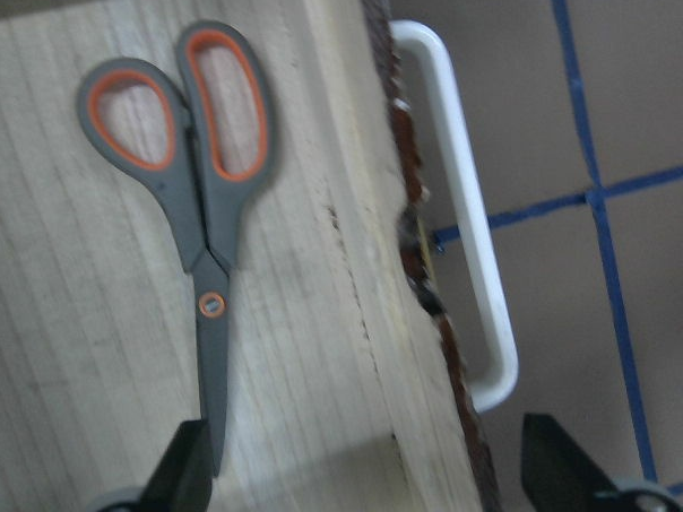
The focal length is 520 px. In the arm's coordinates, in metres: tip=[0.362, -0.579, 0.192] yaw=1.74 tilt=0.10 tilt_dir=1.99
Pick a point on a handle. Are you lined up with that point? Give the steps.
Handle: at (415, 37)
Spot straight below the gripper: (331, 353)
Gap right in the image ~ 0.031 m
Gap up in the image ~ 0.134 m
Image right, in the arm's axes = (cos(yaw), sin(yaw)) = (cos(1.74), sin(1.74)) = (-0.168, 0.986)
Image up, in the arm's axes = (-sin(yaw), cos(yaw)) = (-0.986, -0.168)
Move = gap right * image right + gap up * image up = 0.031 * (-0.168, 0.986) + 0.134 * (-0.986, -0.168) = (-0.137, 0.008) m
Goal = tip + move = (0.362, -0.579) + (-0.137, 0.008) = (0.225, -0.571) m
Length of the move = sqrt((-0.137)**2 + 0.008**2) = 0.137 m
Lined up (within 0.02 m)? 0.137 >= 0.02, so no
